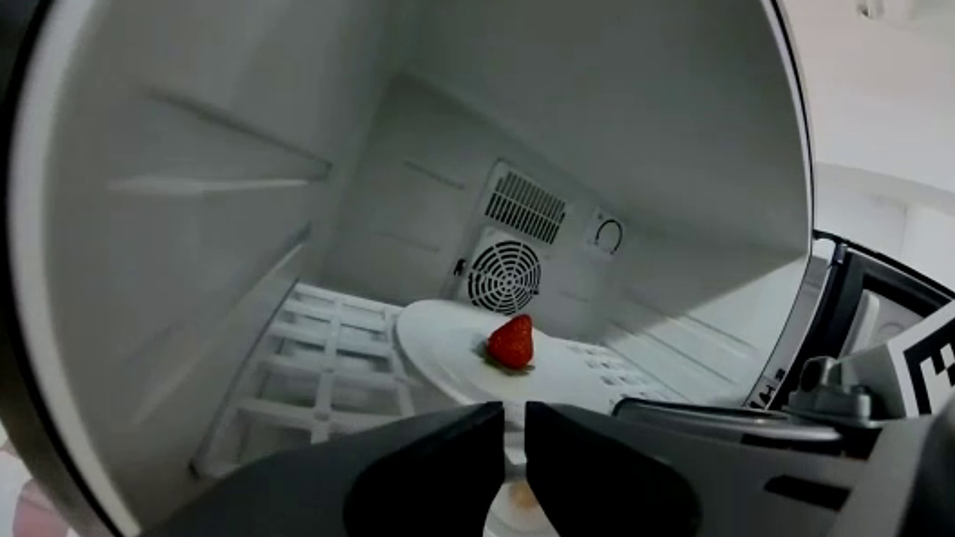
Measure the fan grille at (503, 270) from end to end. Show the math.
Physical span ≈ 7.5 cm
Opposite edges: (503, 241), (503, 313)
Span in the image = 313 - 241 = 72 px
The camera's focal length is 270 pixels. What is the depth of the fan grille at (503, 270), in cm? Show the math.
Depth = focal length × physical span / span in the image = 270 × 7.5 / 72 = 28.1 cm
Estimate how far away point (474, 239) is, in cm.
24.7
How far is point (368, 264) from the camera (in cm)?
20.9
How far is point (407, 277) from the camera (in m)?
0.227
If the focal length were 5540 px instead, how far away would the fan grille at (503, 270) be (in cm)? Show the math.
Depth = focal length × physical span / span in the image = 5540 × 7.5 / 72 = 577.1 cm
